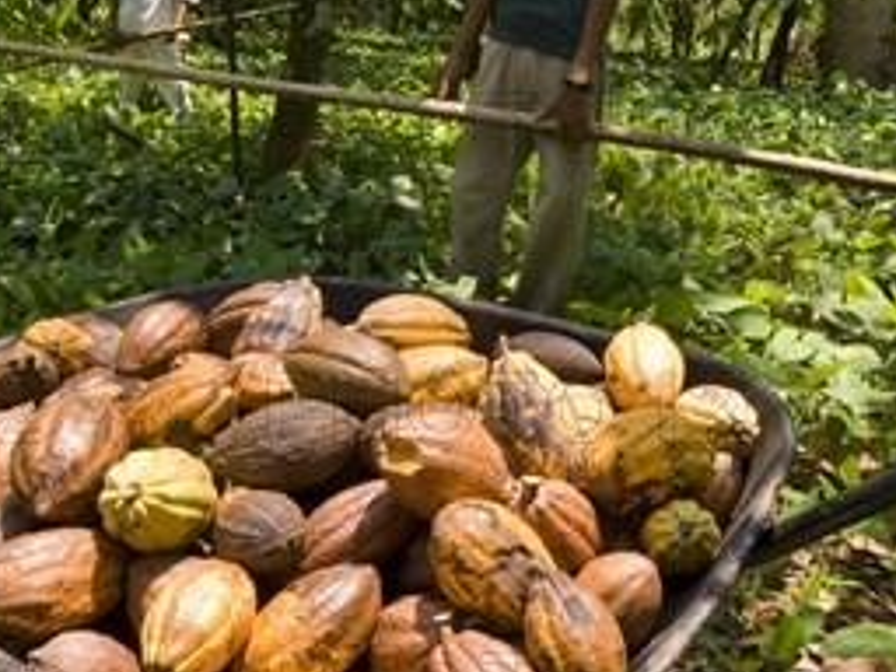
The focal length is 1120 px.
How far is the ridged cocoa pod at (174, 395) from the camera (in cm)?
172.1
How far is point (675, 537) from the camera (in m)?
1.585
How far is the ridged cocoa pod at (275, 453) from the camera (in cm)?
163.2
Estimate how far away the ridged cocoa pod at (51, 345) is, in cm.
195.9
